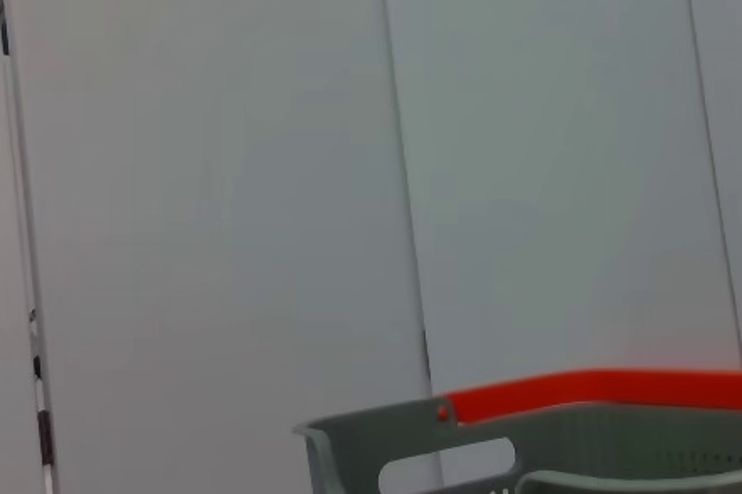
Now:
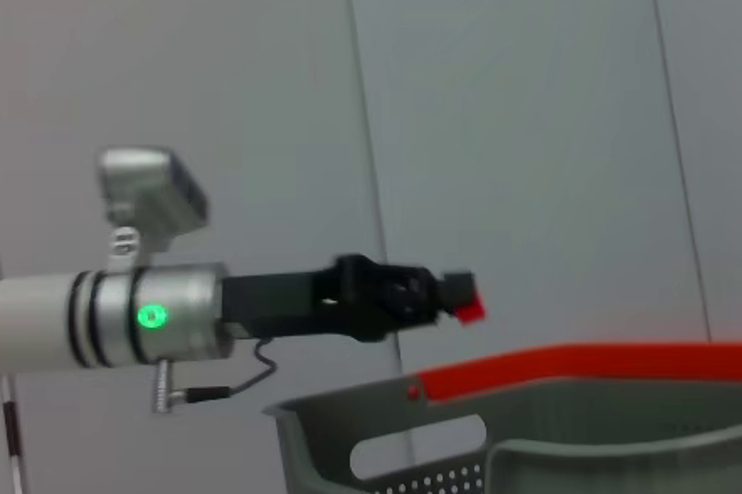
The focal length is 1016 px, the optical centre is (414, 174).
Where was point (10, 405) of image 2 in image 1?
[44, 415]
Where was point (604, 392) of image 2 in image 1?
[635, 419]
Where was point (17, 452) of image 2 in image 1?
[50, 461]
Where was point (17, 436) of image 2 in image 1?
[51, 445]
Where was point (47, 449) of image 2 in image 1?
[80, 459]
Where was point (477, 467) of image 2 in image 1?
[505, 492]
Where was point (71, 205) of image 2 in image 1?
[109, 218]
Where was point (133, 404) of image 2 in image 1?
[165, 416]
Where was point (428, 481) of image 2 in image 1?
out of view
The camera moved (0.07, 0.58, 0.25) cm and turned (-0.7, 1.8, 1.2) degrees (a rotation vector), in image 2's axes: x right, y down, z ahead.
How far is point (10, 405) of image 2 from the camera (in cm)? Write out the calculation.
Match in image 1: (44, 415)
Lens distortion: small
Corrected for the turn = (44, 415) rotated by (0.7, -1.8, -1.2) degrees = (14, 413)
Disparity in y = 413 - 405 = 8 px, too small to triangulate
Depth by eye ≈ 81.6 cm
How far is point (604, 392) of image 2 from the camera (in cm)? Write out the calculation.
Match in image 1: (635, 419)
Lens distortion: small
Corrected for the turn = (635, 419) rotated by (0.7, -1.8, -1.2) degrees = (606, 400)
Disparity in y = 400 - 392 = 8 px, too small to triangulate
Depth by eye ≈ 72.5 cm
